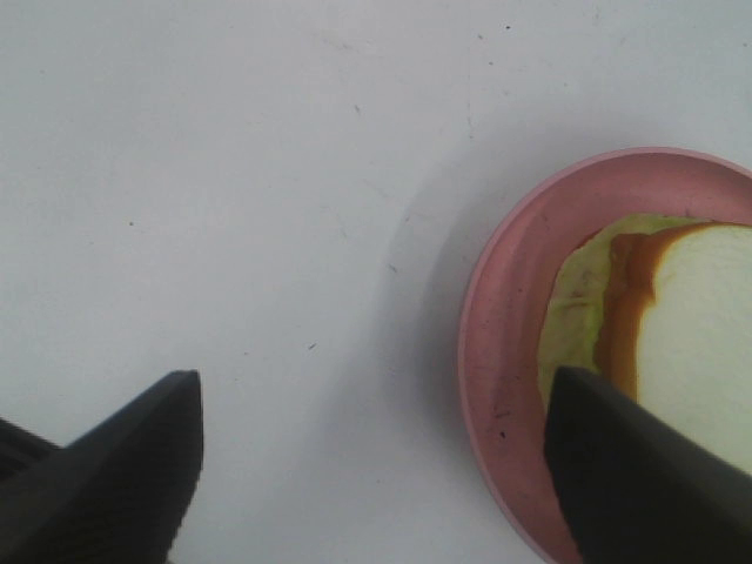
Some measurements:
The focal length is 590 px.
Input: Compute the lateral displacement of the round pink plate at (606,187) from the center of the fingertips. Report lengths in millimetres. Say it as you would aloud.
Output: One hundred eighteen millimetres to the right.
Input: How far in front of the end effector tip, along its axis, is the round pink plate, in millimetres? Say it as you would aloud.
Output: One hundred eighty-three millimetres.
